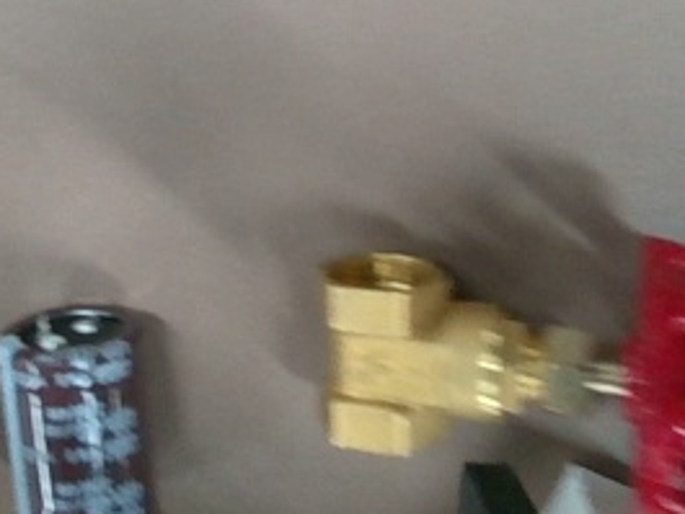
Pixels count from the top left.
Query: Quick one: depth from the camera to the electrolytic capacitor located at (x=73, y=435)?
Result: The camera is 20.1 cm from the electrolytic capacitor located at (x=73, y=435).
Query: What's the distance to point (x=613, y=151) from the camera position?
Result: Maybe 20.9 cm.
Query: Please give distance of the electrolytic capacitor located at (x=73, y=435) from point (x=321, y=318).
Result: Around 5.8 cm.
